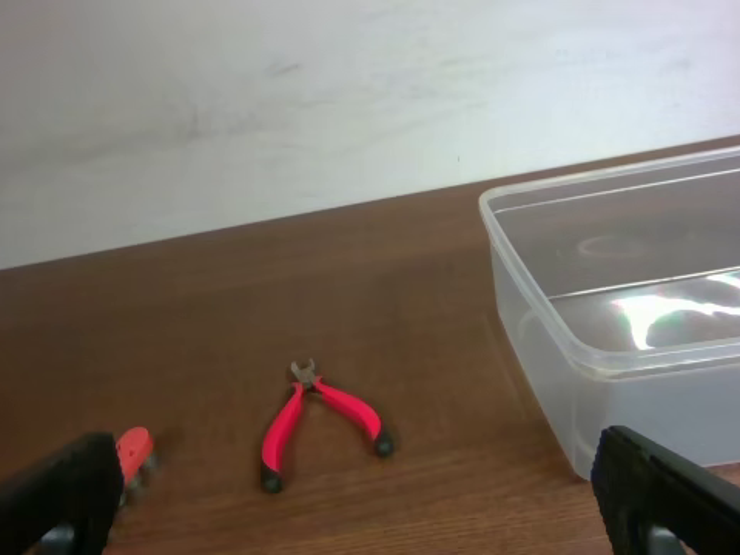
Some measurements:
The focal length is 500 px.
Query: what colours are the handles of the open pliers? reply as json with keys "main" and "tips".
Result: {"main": "red", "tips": "black"}
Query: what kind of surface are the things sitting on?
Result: they're on a brown wood-look surface in front of a pale wall.
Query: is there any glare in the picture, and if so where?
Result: yes, there's a bright reflection inside the clear plastic container on the right.
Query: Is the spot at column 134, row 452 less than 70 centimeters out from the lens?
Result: yes
